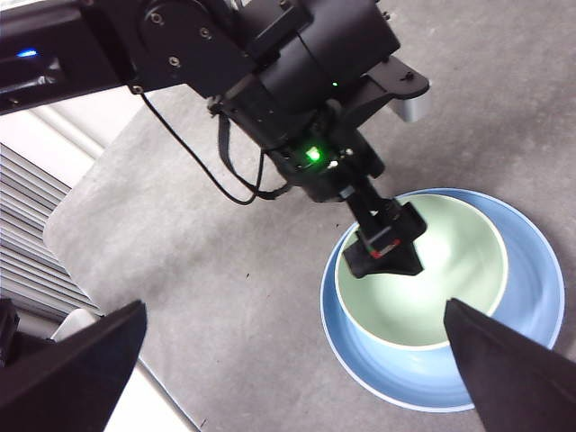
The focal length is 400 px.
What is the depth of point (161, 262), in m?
0.56
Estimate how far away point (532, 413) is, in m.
0.08
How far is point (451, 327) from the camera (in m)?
0.12
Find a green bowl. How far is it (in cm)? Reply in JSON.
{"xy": [399, 310], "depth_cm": 37.7}
